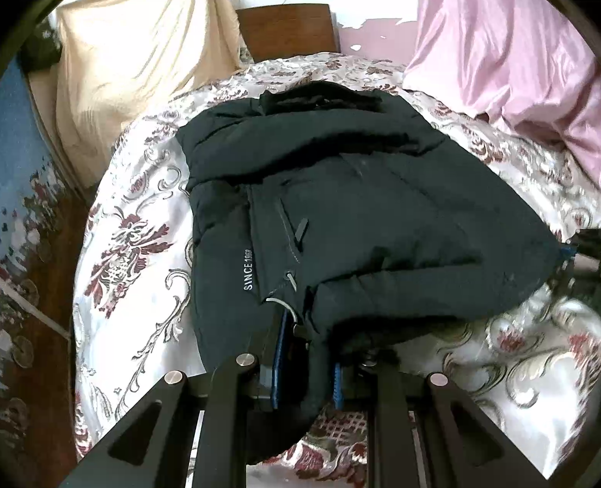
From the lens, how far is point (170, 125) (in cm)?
52.7

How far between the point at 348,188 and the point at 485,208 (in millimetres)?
195

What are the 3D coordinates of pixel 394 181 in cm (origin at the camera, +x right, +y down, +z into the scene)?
(12.3, -8.3, 28.6)

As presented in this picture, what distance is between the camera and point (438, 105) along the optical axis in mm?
577

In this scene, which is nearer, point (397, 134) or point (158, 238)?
point (158, 238)

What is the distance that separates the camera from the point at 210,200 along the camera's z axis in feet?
0.928

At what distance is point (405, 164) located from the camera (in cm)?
31.2

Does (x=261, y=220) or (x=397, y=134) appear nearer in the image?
(x=261, y=220)

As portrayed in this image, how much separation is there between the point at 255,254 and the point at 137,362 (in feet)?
0.484

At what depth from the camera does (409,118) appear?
1.382ft

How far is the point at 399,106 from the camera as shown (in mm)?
454

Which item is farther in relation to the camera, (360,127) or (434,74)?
(434,74)

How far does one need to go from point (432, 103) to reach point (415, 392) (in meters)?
0.826

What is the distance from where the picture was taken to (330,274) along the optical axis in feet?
0.488

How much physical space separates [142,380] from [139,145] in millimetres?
566

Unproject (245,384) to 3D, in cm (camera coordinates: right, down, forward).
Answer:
(-1.9, 4.7, 6.8)

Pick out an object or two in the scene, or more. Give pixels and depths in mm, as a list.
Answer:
- dark jacket (342, 211): 226 mm
- flowered bedspread (122, 241): 270 mm

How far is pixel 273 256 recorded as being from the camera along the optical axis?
0.207 m
